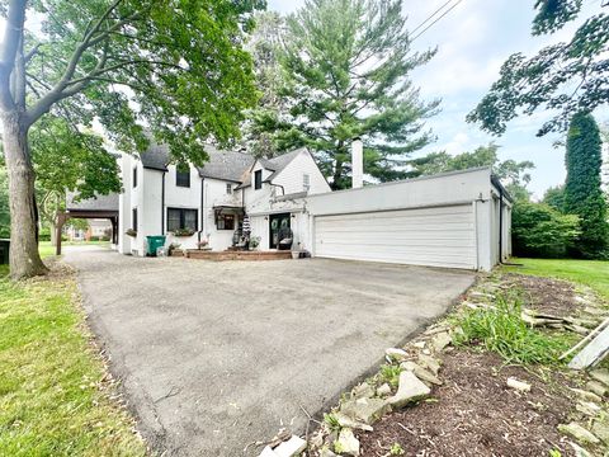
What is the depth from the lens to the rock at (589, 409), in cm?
180.8
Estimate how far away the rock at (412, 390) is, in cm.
193.8
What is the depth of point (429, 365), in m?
2.418
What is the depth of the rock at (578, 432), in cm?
156.5
